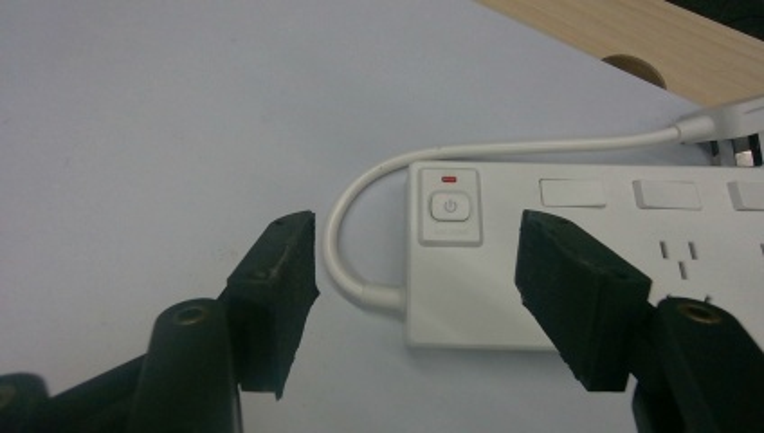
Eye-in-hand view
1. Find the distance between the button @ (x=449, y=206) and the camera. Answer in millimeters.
181
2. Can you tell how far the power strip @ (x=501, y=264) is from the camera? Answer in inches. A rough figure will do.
7
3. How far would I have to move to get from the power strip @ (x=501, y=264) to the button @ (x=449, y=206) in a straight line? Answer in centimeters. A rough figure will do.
3
